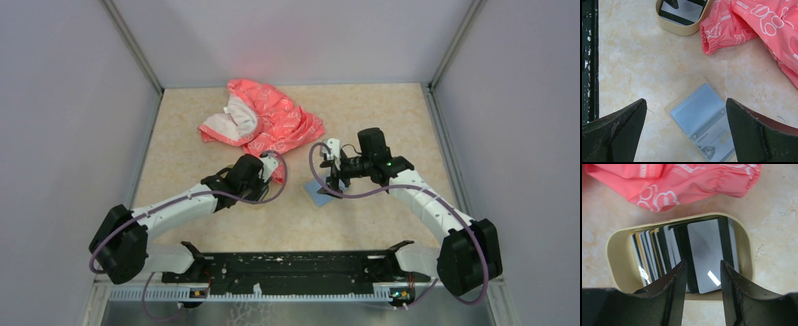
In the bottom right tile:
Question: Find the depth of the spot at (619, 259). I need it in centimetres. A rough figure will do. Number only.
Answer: 22

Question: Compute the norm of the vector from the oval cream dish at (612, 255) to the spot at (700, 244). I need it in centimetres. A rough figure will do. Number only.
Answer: 13

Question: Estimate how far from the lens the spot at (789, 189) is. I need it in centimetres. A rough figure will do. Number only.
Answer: 15

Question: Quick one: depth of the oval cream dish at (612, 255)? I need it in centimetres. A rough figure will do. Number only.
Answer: 21

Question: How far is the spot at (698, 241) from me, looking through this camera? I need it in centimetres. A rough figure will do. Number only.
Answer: 17

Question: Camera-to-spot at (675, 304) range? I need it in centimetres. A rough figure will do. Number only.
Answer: 9

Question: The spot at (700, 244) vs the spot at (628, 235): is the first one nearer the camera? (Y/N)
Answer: Y

